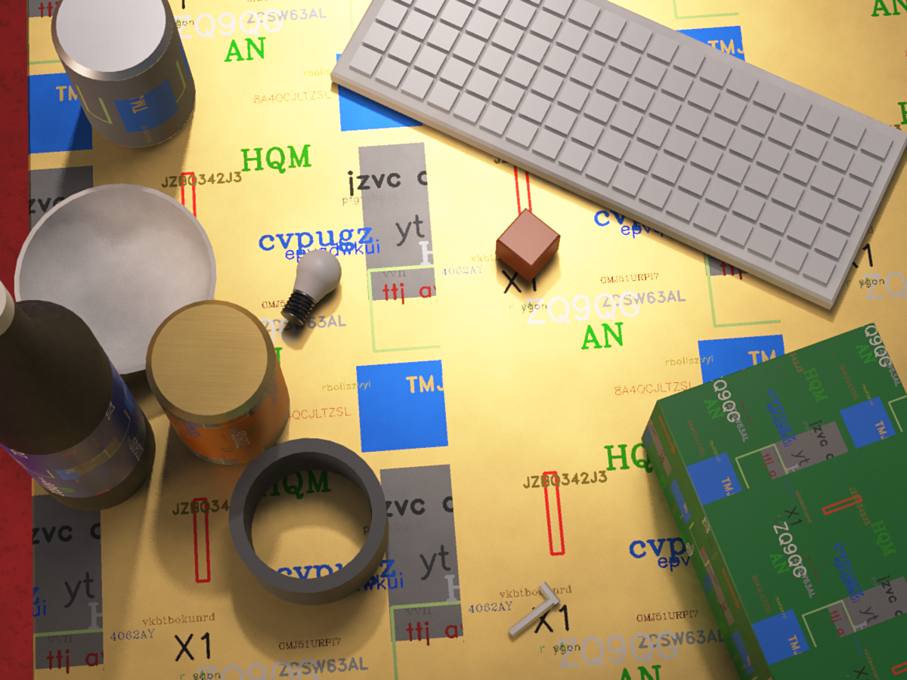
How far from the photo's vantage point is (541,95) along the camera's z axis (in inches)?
46.88

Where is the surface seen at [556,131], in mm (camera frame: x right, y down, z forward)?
(67, -135, 1183)

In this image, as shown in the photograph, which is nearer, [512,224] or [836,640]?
[836,640]

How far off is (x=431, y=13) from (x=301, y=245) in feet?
0.587

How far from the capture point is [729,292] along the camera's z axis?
116.6cm

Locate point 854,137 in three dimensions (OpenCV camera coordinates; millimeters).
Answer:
(259, -131, 1179)

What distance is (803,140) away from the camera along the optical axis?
1.179 m

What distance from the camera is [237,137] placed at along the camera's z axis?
1197 millimetres

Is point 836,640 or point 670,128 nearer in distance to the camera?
point 836,640

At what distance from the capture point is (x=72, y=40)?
1096mm

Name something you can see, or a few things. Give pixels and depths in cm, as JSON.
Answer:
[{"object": "bulb", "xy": [311, 283], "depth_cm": 114.1}, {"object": "hex key", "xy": [537, 610], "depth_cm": 110.1}]

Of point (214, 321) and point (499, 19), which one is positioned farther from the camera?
point (499, 19)

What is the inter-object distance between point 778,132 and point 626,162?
0.331 ft

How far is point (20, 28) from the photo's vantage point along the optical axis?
2.053m

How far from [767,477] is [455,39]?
367 millimetres

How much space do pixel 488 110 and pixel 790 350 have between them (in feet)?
0.812

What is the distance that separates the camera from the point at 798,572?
1.020m

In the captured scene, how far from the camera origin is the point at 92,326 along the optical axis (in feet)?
3.789
